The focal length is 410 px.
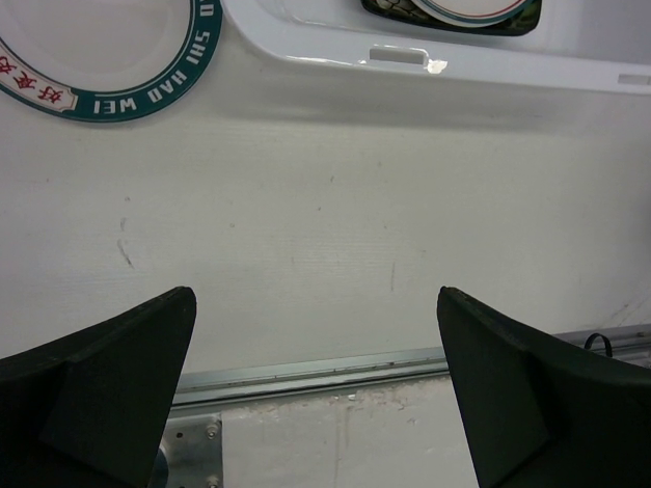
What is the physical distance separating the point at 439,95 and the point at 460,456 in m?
0.437

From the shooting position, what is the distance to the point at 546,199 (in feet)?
1.583

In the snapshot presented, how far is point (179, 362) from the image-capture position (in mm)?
134

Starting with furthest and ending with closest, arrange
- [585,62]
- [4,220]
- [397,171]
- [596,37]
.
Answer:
[596,37] → [397,171] → [4,220] → [585,62]

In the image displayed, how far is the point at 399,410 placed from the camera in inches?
18.37

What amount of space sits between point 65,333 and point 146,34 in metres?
0.264

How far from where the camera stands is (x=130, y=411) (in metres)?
0.102

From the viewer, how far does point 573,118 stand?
0.473m

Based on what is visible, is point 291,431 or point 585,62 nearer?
point 585,62

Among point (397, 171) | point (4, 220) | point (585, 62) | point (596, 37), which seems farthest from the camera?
point (596, 37)

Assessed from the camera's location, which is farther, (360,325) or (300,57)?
(360,325)

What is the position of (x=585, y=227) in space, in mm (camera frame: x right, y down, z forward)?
(331, -21, 508)

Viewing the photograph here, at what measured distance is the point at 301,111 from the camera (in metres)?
0.381

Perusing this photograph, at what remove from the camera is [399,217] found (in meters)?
0.430

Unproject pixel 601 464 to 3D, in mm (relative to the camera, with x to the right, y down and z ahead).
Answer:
(44, 35, 63)

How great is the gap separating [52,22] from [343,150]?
254 millimetres

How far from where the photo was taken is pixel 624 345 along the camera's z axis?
565 millimetres

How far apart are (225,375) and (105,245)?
6.59 inches

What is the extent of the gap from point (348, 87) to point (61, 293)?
318 mm

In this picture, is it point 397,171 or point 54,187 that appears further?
point 397,171

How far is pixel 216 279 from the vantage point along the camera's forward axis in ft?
1.268

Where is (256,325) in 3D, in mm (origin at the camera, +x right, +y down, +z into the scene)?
(-68, 81, 405)

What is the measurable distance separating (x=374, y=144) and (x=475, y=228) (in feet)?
0.511
